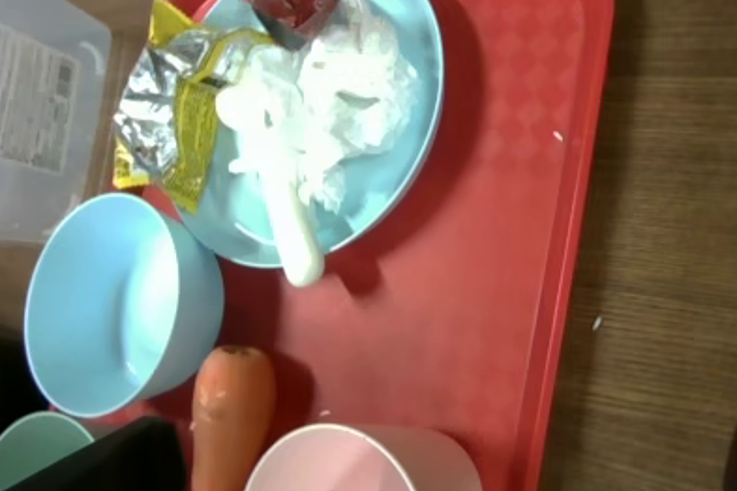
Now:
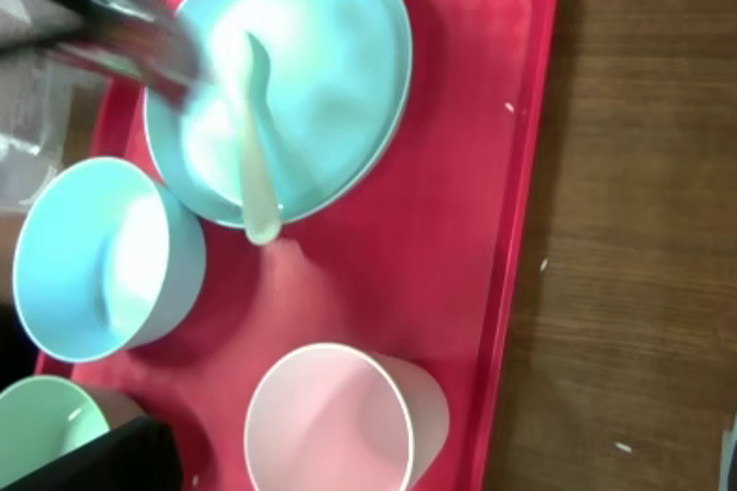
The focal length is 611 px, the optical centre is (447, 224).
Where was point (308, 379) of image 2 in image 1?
[313, 462]
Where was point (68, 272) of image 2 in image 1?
[82, 311]
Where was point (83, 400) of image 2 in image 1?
hidden
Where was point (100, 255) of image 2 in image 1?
[118, 292]
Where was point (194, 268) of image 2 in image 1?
[210, 313]
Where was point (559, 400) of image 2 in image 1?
[614, 487]
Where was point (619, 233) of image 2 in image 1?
[689, 288]
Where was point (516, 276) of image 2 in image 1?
[564, 335]
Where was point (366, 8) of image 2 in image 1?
[398, 24]
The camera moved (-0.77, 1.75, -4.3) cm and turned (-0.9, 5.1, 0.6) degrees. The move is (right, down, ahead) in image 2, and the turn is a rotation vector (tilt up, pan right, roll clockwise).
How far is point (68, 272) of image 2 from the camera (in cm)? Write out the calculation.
Match in image 1: (82, 311)
Lens distortion: small
Without the rotation = (82, 311) rotated by (0.9, -5.1, -0.6) degrees = (6, 310)
Parallax in x = 6 - 68 = -62 px
Pixels from centre = 6 - 447 = -441 px
Depth = (focal length * move right - pixels from centre * move ahead) / parallax = (611 * (-0.77) - (-441) * (-4.3)) / (-62) = (-470.47 - 1896.3) / (-62) = -2366.77 / (-62) = 38.2 cm
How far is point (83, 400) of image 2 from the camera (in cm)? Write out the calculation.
Match in image 1: hidden, so can't triangulate
Depth ~ 36.1 cm
